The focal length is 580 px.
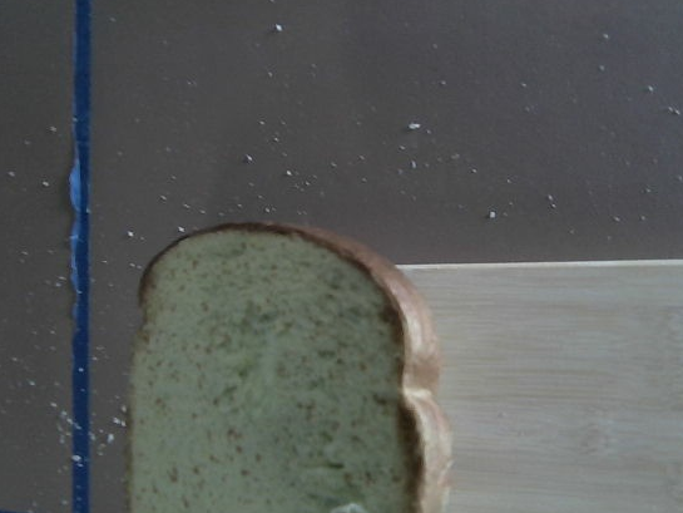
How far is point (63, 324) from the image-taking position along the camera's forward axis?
303mm

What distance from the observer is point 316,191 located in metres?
0.27

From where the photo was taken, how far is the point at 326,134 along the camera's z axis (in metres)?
0.27

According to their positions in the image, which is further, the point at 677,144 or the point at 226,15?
the point at 226,15

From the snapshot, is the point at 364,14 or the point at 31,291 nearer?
the point at 364,14

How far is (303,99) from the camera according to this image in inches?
10.72

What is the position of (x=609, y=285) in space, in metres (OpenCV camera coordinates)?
(0.103, 0.011, 0.223)

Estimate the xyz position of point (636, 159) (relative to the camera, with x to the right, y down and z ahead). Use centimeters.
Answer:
(12.1, -4.0, 23.8)

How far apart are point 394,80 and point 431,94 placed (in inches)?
0.73

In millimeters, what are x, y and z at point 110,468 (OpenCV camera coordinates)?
(-118, 108, 296)

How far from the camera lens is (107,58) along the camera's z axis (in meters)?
0.30

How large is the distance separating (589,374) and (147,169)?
22.3 cm

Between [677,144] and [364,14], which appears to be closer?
[677,144]

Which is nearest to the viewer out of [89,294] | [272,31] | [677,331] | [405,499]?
[405,499]

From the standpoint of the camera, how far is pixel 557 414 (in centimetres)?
22.1

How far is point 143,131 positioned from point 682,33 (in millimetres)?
247

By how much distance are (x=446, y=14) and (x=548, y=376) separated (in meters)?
0.16

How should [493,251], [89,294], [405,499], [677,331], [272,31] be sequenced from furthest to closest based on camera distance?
[89,294]
[272,31]
[493,251]
[677,331]
[405,499]

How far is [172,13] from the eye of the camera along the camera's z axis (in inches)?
11.38

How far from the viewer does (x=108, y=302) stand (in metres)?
0.30

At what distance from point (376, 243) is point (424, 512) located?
0.436 feet

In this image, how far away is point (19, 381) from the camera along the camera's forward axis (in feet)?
1.02

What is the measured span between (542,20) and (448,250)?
4.15 inches
